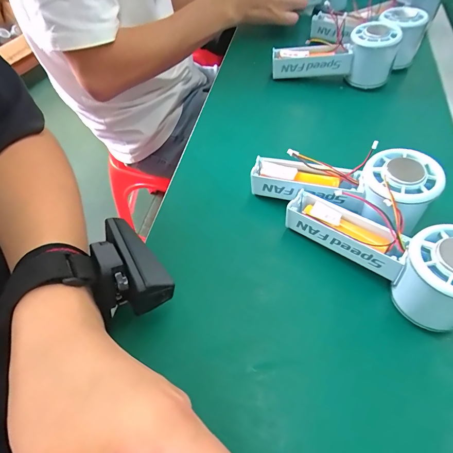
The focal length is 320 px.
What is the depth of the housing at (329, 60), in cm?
41.2
